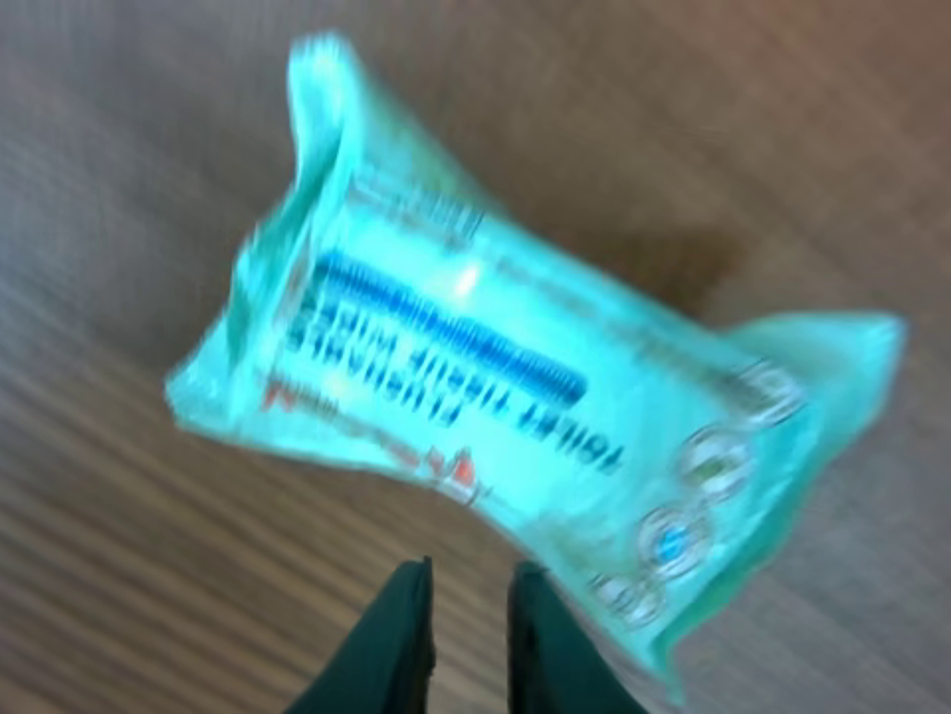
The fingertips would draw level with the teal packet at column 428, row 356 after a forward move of 2.5cm.
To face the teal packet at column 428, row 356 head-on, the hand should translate 0.7cm left and 2.7cm up.
